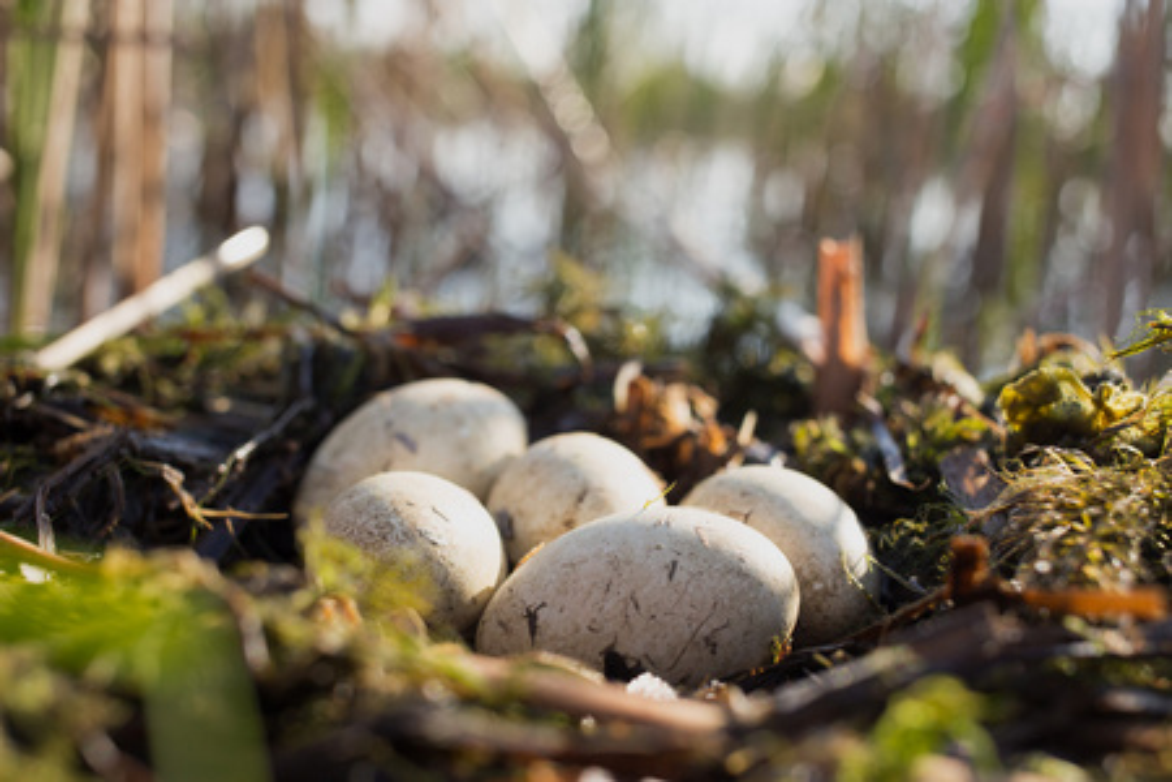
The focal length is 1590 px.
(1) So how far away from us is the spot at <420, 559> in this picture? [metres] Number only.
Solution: 0.273
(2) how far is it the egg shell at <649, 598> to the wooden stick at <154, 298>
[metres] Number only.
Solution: 0.173
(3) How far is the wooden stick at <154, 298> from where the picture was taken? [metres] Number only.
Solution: 0.379
